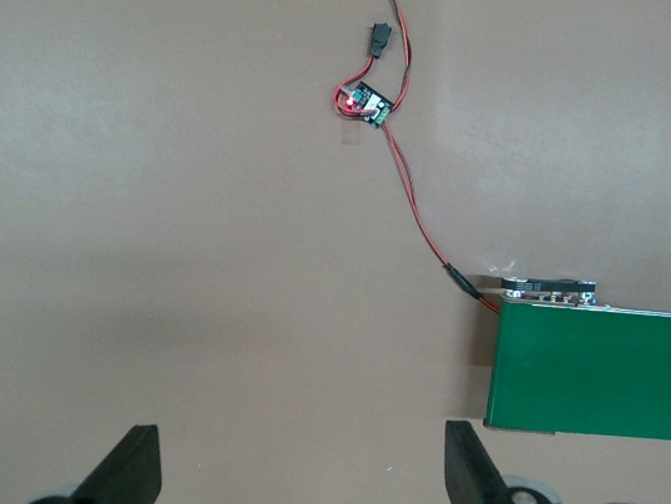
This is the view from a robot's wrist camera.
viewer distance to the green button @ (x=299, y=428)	not visible
